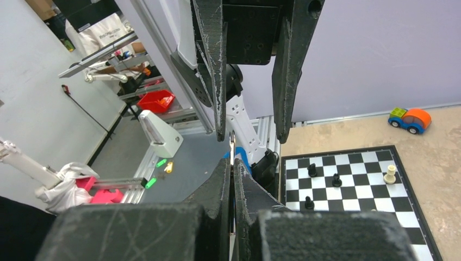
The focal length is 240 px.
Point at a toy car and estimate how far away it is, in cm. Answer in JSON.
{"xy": [410, 119], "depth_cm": 66.8}
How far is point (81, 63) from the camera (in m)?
1.032
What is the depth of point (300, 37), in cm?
14.0
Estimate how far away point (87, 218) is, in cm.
3.2
